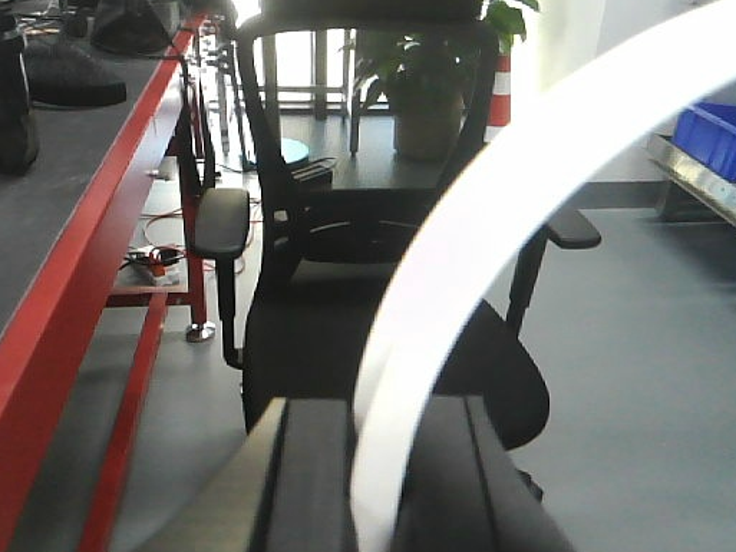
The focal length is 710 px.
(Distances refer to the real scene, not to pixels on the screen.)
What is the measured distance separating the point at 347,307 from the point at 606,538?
66.5cm

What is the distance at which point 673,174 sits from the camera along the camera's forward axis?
2.248 metres

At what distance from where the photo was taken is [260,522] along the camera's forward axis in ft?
0.274

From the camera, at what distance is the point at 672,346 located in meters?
1.946

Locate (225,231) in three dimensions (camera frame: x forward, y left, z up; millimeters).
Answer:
(1045, 209, 66)

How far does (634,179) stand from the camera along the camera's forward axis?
255.9cm

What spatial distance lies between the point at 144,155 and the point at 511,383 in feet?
2.231

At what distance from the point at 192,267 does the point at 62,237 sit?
3.264 feet

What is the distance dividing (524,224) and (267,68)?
119.9 cm

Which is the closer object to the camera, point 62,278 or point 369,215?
point 62,278

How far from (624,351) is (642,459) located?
39.2 cm

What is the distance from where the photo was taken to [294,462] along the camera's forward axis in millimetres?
94

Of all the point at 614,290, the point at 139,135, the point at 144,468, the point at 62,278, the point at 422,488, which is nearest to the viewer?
the point at 422,488

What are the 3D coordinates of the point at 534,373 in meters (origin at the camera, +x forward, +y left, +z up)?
(1.187, -0.274, -0.160)

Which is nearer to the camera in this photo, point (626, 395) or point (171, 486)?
point (171, 486)

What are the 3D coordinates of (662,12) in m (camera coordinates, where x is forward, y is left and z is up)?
(2.242, -0.930, 0.836)

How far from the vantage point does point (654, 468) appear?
5.119 feet

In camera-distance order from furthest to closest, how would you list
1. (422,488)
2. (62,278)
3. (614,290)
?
(614,290) → (62,278) → (422,488)

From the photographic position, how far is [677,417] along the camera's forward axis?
1.703 metres

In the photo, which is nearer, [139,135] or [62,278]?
[62,278]

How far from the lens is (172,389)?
1704 millimetres

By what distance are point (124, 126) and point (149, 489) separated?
2.453ft

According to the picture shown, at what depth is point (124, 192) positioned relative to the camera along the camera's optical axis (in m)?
0.948
